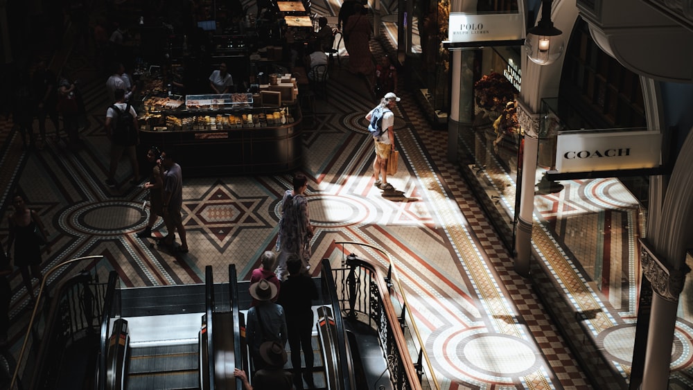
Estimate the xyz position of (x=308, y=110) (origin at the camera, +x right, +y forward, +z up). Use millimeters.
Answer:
(-693, 15906, 1552)

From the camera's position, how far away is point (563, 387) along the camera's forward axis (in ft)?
27.8

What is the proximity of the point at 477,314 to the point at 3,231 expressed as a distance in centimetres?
628

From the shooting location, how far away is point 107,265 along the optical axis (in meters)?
10.6

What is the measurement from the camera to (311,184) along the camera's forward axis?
12984 millimetres

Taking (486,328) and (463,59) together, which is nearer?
(486,328)

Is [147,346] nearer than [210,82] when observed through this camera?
Yes

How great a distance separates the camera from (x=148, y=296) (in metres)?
9.68

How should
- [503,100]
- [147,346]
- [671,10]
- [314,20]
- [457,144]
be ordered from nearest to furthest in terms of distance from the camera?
[671,10], [147,346], [503,100], [457,144], [314,20]

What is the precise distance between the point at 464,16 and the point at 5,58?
10.6 m

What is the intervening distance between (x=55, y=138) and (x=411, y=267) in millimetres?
7175

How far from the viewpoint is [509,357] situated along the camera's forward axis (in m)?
8.95

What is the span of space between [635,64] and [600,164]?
1.75 m

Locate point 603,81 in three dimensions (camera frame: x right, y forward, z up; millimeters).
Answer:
(2484, 8383, 1099)

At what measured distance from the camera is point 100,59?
19047mm

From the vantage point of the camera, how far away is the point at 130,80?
48.2 ft

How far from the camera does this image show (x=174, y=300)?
958 cm

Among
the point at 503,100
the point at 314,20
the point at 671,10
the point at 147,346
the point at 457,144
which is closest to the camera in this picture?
the point at 671,10

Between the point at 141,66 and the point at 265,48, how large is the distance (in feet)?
7.70

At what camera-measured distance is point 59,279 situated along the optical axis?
1030 cm

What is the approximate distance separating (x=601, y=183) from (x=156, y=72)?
9.43 meters

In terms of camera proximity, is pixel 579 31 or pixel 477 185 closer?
pixel 579 31

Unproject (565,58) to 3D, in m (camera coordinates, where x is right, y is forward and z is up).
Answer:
(2.34, 9.23, 1.45)
